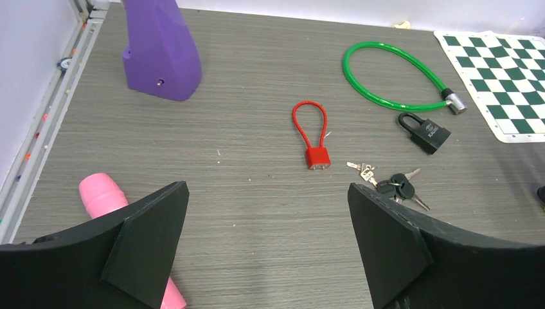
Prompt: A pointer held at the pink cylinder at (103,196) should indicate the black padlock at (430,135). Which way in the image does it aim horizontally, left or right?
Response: Right

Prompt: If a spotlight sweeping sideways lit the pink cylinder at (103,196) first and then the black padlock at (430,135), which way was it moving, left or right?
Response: Right

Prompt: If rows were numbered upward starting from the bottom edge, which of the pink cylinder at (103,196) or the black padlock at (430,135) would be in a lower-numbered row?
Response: The pink cylinder

